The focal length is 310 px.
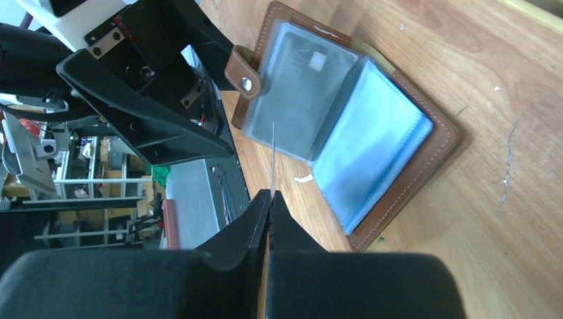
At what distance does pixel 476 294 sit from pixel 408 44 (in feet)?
0.430

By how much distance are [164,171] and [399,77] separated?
92.7 centimetres

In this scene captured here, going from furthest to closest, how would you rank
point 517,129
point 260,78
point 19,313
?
point 260,78 → point 517,129 → point 19,313

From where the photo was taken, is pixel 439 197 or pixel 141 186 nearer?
pixel 439 197

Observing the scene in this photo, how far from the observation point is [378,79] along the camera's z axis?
0.180m

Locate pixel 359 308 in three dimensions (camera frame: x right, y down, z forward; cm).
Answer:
(0.7, 1.4, 3.0)

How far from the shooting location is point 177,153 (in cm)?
25.1

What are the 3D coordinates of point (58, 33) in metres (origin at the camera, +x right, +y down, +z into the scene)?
(-0.157, -0.089, 0.217)

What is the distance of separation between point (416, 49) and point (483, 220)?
94mm

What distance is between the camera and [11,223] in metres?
4.525

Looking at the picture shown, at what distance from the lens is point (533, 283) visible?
11.9cm

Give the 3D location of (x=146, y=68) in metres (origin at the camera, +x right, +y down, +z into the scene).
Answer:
(-0.112, -0.076, 0.256)

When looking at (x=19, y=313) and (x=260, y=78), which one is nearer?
(x=19, y=313)

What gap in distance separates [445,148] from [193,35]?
21.8cm

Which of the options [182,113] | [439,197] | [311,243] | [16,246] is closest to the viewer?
[311,243]

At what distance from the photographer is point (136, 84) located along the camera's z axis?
0.821 feet

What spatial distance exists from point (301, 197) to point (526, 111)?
179mm

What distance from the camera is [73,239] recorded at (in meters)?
4.600

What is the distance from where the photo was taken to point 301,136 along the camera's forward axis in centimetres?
23.0

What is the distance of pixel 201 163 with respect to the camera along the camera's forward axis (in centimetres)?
59.1

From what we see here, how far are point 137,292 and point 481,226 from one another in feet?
0.488

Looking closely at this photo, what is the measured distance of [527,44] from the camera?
0.121 m

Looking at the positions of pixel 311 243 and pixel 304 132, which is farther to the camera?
pixel 304 132
